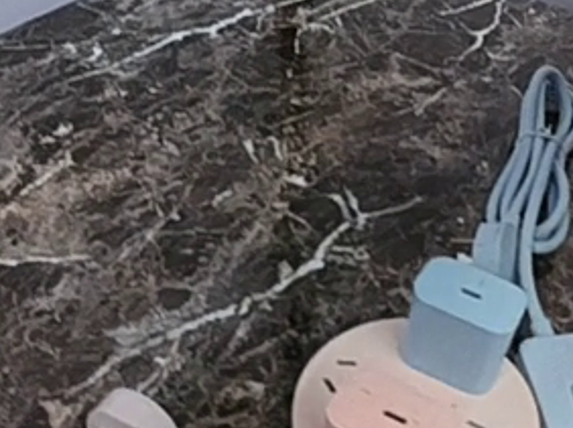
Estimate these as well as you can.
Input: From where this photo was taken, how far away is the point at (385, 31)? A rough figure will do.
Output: Around 57 cm.
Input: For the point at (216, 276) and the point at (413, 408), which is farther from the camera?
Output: The point at (216, 276).
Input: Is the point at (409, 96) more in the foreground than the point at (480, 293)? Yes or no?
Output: No.
